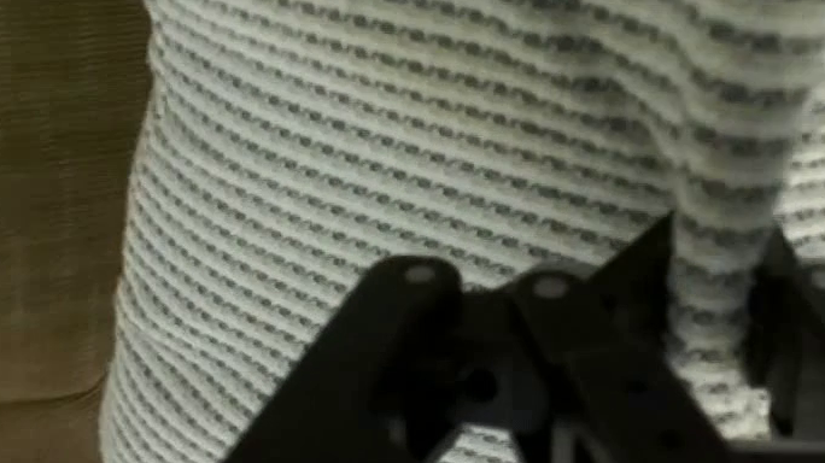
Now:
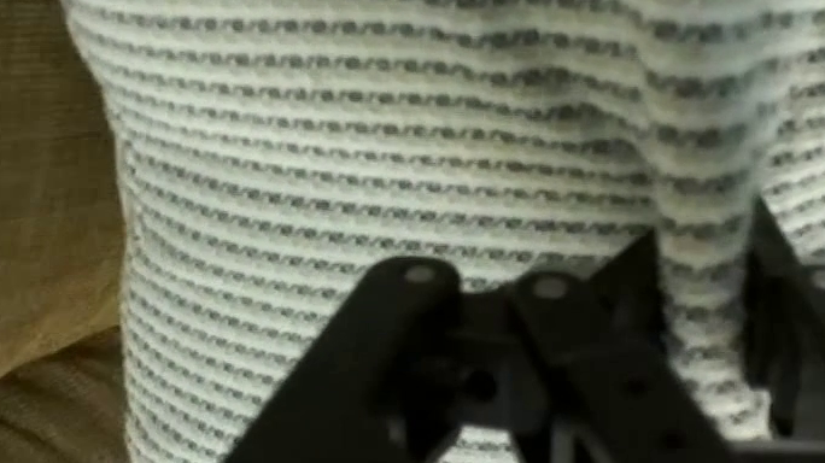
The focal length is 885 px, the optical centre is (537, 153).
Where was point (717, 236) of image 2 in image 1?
moved
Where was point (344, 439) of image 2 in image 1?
on the gripper
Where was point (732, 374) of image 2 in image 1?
on the gripper
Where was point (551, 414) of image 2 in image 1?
on the gripper
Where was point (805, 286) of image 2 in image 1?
on the gripper
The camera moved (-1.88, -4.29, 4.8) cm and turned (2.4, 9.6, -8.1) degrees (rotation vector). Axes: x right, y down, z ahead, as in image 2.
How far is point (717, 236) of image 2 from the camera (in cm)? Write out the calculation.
Same point in image 1: it moved, so can't triangulate
Depth by eye ≈ 14.1 cm
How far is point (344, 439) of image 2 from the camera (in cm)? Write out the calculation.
Same point in image 1: it moves with the camera, so can't triangulate
Depth by eye ≈ 9.3 cm
